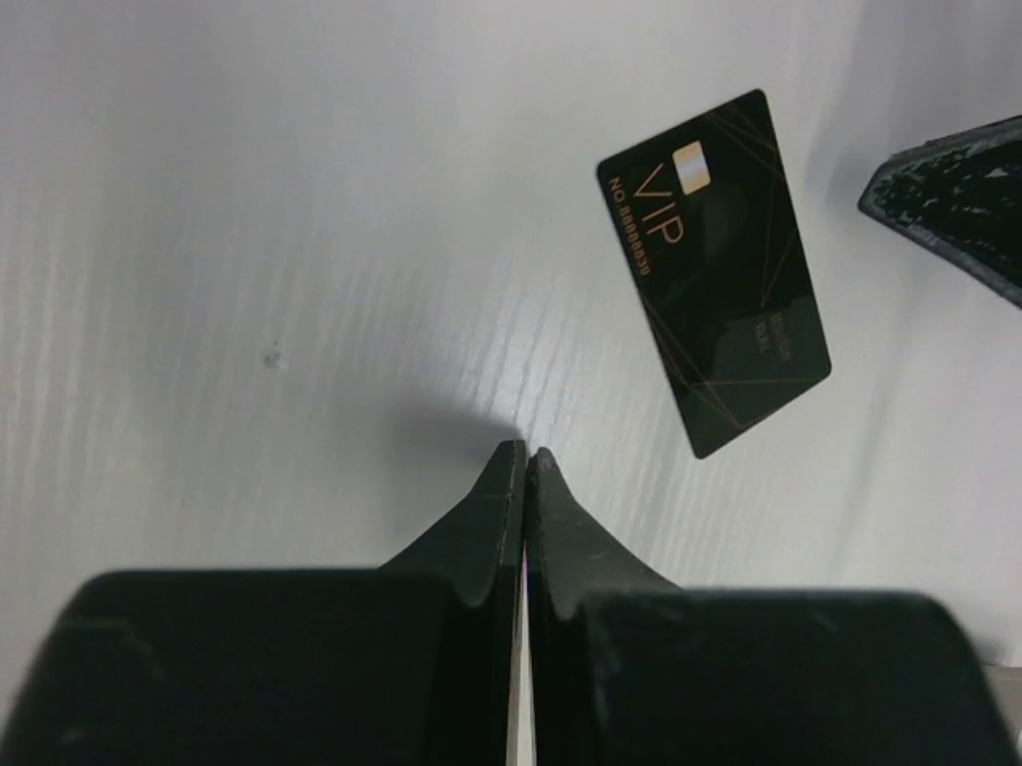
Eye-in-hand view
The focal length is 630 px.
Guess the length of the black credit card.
Approx. 8 cm
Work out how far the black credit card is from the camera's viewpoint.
Approx. 16 cm
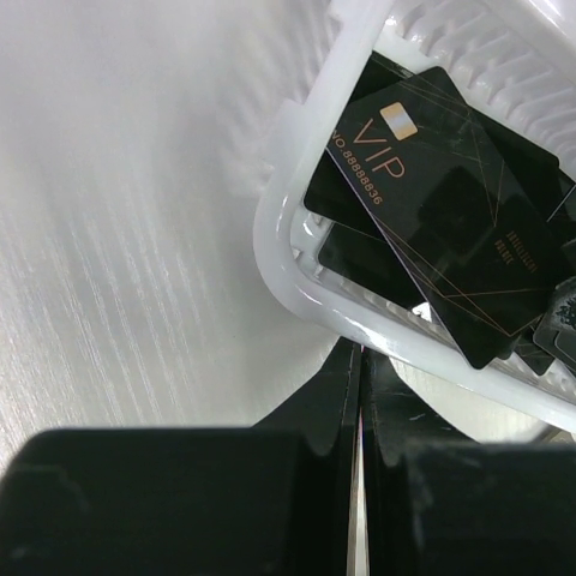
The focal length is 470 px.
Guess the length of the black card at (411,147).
Approx. 8 cm
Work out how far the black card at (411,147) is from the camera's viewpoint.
Approx. 14 cm
